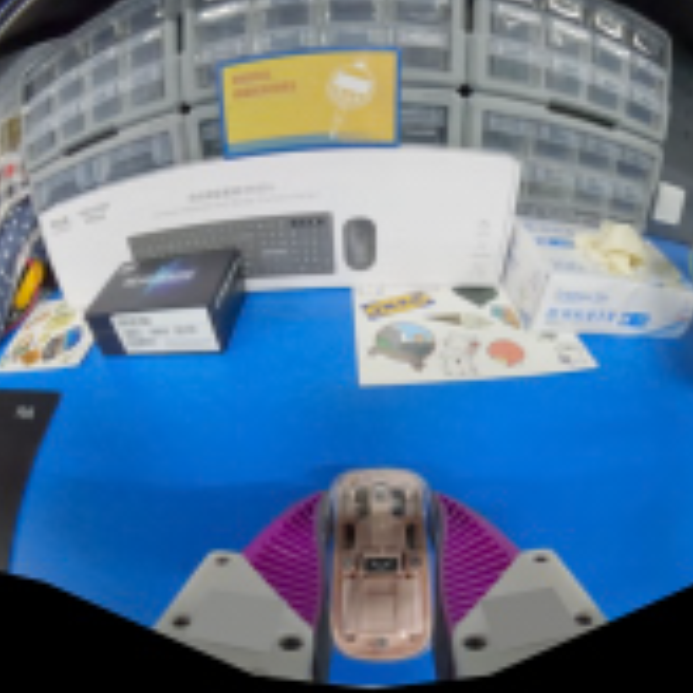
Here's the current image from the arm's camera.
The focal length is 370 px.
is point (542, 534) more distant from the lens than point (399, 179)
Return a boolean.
False

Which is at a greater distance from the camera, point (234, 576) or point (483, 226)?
point (483, 226)

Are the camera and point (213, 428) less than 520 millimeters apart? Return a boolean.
True

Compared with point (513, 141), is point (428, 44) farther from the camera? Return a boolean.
False

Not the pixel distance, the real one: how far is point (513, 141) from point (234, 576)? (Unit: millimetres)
425

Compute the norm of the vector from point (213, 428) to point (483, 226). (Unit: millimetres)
295

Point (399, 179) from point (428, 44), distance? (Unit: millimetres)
155

